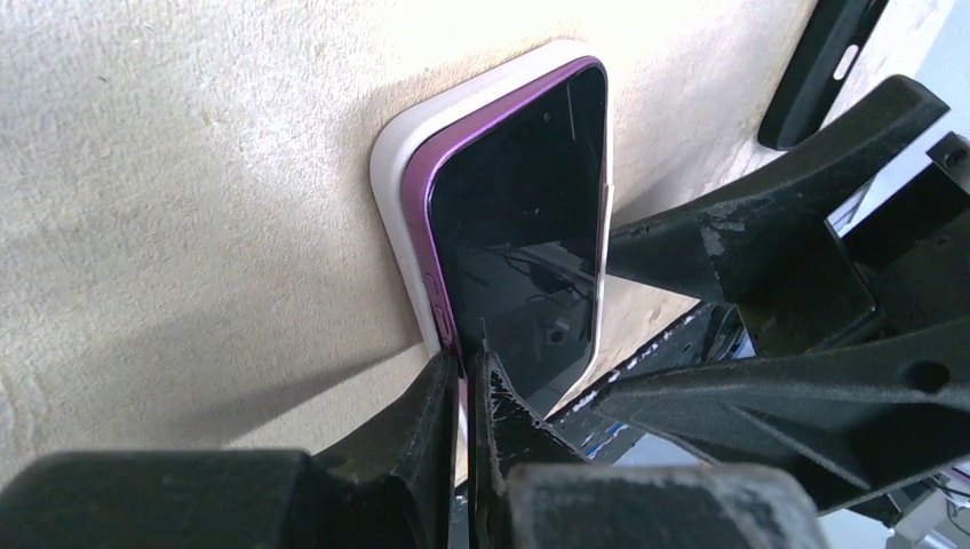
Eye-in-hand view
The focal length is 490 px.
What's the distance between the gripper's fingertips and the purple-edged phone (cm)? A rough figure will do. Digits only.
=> 6
